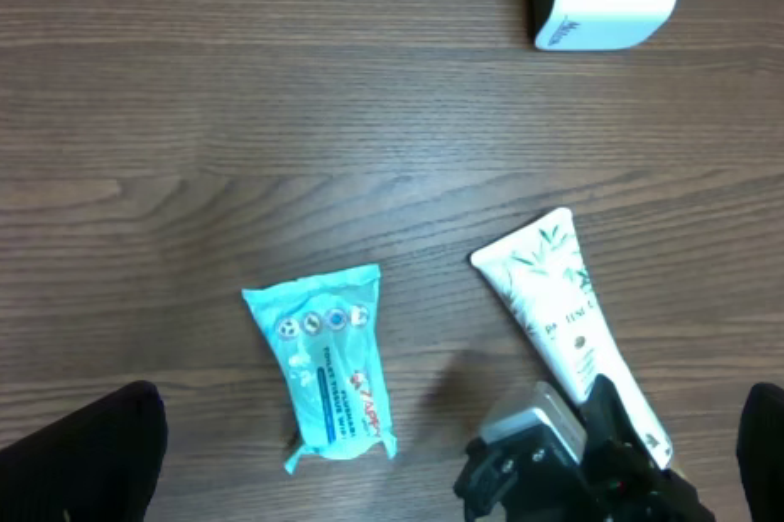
if the hand moves 10 centimetres straight ahead, does it still fall short of the tube seen at (533, 267) -> Yes
Is the fingertip distance to the teal packet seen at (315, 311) shorter than 65 centimetres? -> Yes
Could you work out how far sideways the hand must move to line up with the tube seen at (533, 267)? Don't use digits. -> Right six centimetres
